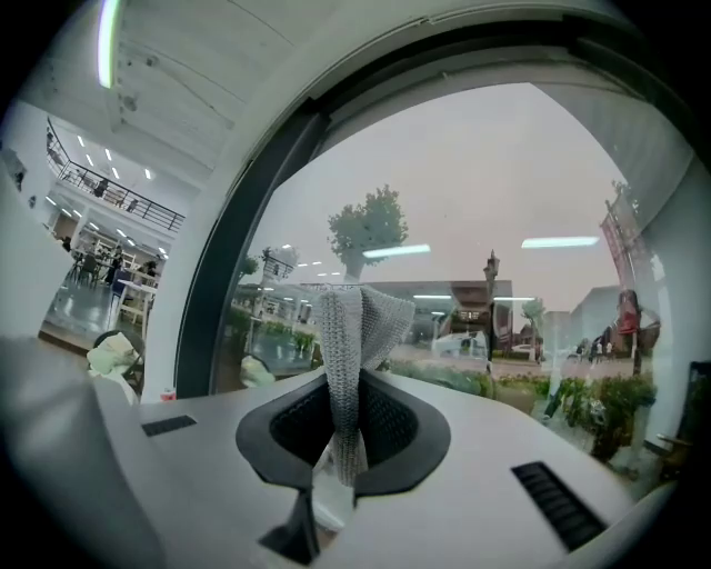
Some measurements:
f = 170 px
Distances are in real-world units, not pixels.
Measured point to point, the spot at pixel column 208, row 369 and the spot at pixel column 207, row 373 are 0.018m apart.
Between the spot at pixel column 422, row 421 and the spot at pixel column 227, row 340, the nearer to the camera turns out to be the spot at pixel column 422, row 421.
With the spot at pixel column 208, row 369 set to zero depth, the spot at pixel column 273, row 171 sits at 0.201m.
As far as I can tell, the spot at pixel column 262, row 231 is 0.623m from the camera.
As far as I can tell, the spot at pixel column 207, row 373 is 0.440m from the camera.
The spot at pixel column 199, row 311 has a depth from the camera of 0.447m.
